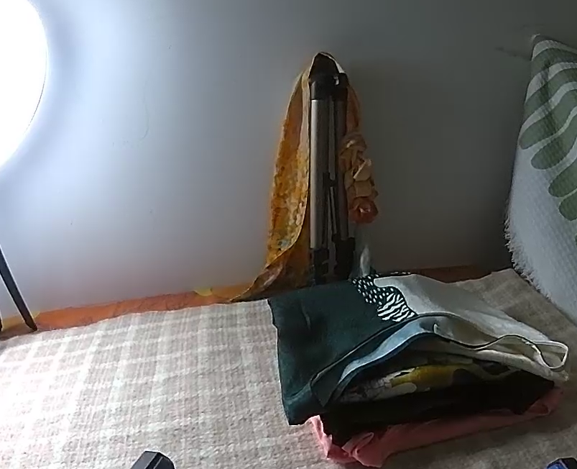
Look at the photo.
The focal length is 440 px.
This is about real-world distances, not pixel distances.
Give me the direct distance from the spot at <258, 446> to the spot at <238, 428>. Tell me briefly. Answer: approx 2.7 centimetres
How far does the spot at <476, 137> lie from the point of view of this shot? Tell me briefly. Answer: It's roughly 63.0 centimetres from the lens.
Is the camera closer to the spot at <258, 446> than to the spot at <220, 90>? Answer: yes
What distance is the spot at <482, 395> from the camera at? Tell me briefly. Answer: Depth: 33.0 centimetres.
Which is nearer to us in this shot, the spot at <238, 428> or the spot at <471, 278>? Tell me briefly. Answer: The spot at <238, 428> is closer.
